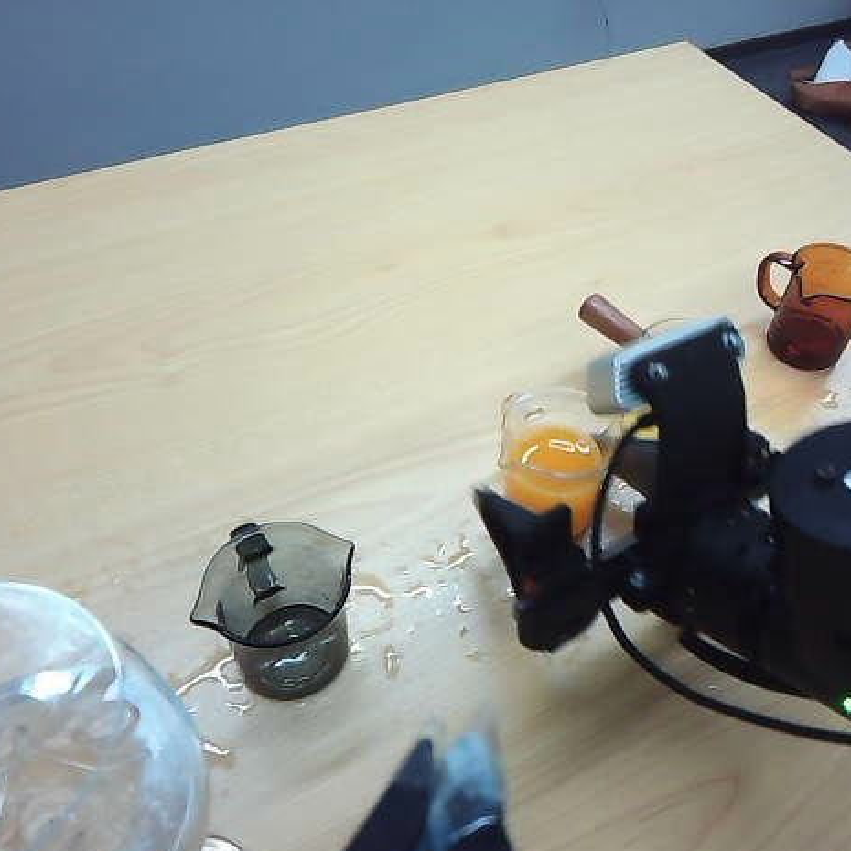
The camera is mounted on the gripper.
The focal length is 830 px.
Input: how far is the handle near (599, 312) off the gripper centerline, left or right in millimetres? No need to be exact.
Output: I'd say 51 mm to the right.
Input: The handle near (599, 312): still ahead of the fingertips after they advance 1000 mm in the direction they face?
Output: no
